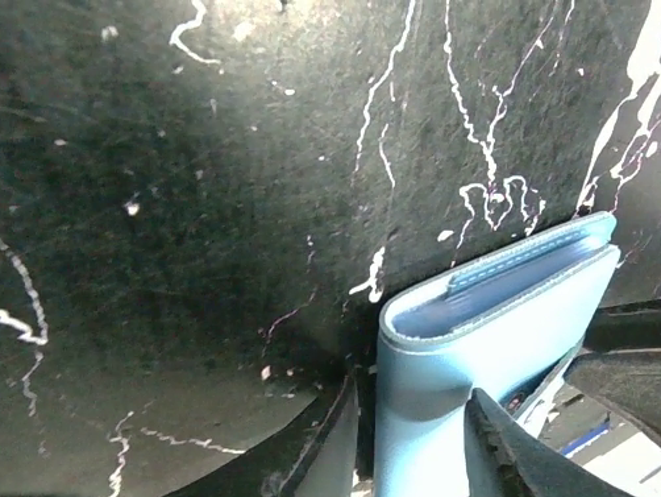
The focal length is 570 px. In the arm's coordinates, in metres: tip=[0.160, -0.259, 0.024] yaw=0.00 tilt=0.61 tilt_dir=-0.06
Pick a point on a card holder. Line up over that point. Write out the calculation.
Card holder: at (481, 328)
Where the gripper would land: (405, 389)
Offset right in the picture ≈ 0.015 m
Offset up in the picture ≈ 0.024 m
Picture right, in the arm's axes = (cos(yaw), sin(yaw)) = (cos(0.00), sin(0.00)) = (1.000, 0.000)
Picture up, in the arm's axes = (-sin(yaw), cos(yaw)) = (0.000, 1.000)
Move = offset right * picture right + offset up * picture up = 0.015 * (1.000, 0.000) + 0.024 * (0.000, 1.000) = (0.015, 0.024) m
Goal = tip + move = (0.160, -0.259) + (0.015, 0.024) = (0.175, -0.235) m
Distance to move = sqrt(0.015^2 + 0.024^2) = 0.028 m
Lined up to begin with (within 0.02 m)? 0.028 >= 0.02, so no
